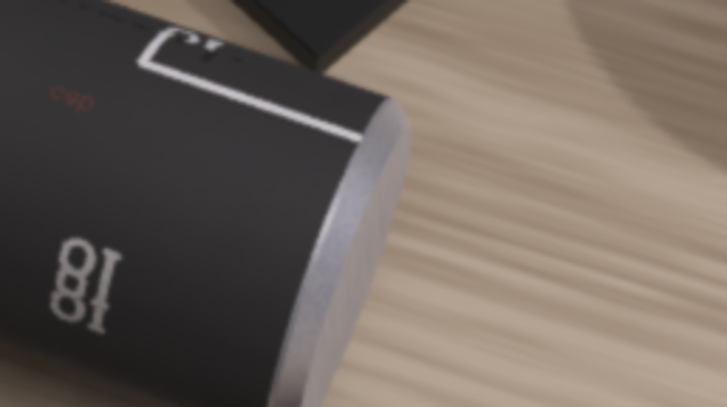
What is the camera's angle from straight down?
25°
